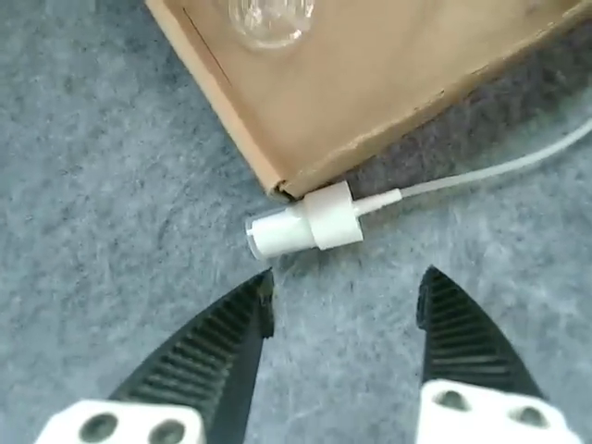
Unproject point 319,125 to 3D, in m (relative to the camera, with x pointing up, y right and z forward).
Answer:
(0.039, 0.010, 0.169)

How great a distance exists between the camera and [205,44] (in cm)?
17.7

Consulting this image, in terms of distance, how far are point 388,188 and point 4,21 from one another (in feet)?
0.653

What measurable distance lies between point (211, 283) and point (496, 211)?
0.377 ft

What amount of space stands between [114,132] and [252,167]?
0.089 metres

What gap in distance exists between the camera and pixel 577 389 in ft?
0.489

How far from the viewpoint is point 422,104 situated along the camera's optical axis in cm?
12.3

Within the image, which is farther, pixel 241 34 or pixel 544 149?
pixel 241 34

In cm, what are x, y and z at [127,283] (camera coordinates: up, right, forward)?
(-2.7, -7.3, 18.1)

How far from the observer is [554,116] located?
155 mm

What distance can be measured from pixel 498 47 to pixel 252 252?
0.123 meters

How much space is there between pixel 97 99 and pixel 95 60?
0.018m

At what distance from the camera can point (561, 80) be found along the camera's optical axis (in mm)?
155

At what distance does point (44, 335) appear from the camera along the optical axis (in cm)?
18.6

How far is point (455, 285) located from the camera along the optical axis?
0.404 ft

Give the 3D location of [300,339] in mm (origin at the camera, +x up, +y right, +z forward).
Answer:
(-47, 2, 167)

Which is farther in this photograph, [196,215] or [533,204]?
[196,215]

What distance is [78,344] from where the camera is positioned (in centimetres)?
18.3

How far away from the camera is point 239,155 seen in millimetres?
175

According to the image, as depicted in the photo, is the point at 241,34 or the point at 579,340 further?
the point at 241,34

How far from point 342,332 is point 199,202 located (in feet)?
0.262
